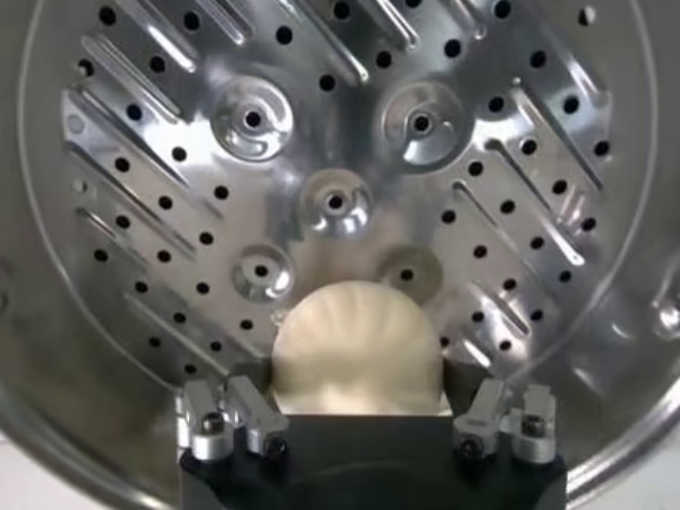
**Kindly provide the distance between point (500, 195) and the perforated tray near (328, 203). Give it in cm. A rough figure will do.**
Around 8 centimetres

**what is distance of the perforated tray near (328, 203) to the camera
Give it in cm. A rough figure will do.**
Around 22 centimetres

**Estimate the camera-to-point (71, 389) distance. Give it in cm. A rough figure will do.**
Around 22 centimetres

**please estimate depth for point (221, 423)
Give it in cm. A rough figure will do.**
Around 15 centimetres

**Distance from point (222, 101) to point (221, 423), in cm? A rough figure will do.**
Around 13 centimetres

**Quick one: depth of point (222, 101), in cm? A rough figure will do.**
Around 20 centimetres

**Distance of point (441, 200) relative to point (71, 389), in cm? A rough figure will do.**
Around 19 centimetres

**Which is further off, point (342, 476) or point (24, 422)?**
Point (24, 422)

